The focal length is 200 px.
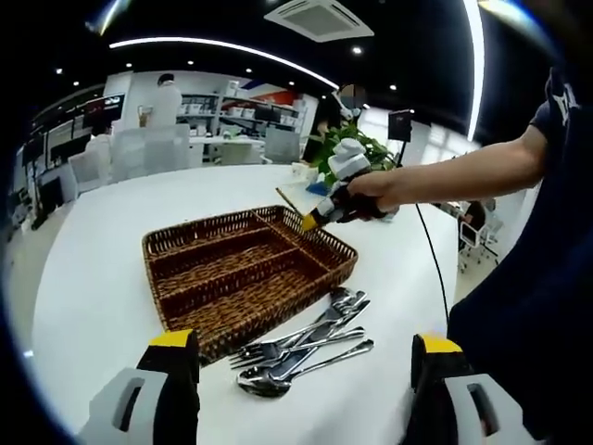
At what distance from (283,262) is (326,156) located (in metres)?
0.549

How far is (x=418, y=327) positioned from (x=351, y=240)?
30.1cm

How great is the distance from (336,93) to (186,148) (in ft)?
4.336

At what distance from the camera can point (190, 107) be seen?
118.94 inches

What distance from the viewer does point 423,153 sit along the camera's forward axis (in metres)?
4.121

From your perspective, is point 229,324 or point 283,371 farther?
point 229,324

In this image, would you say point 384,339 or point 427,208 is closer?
point 384,339

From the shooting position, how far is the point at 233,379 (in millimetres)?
169

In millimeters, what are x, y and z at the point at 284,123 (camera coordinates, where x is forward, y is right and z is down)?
(4557, -598, -3102)

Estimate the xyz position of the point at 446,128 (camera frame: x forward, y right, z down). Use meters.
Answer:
(3.498, 3.602, -2.887)

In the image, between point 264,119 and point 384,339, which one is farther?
point 264,119

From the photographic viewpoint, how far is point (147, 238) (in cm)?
26.6

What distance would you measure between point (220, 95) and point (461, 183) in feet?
16.453

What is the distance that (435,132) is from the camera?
375.6 cm

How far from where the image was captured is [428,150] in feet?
13.227

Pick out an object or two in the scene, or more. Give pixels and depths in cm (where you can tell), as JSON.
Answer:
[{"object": "white table", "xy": [102, 278]}, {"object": "brown wicker basket", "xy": [199, 243]}, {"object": "potted green plant", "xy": [379, 154], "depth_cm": 61.2}]

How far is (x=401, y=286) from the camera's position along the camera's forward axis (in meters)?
0.405

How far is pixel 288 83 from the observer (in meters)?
4.205
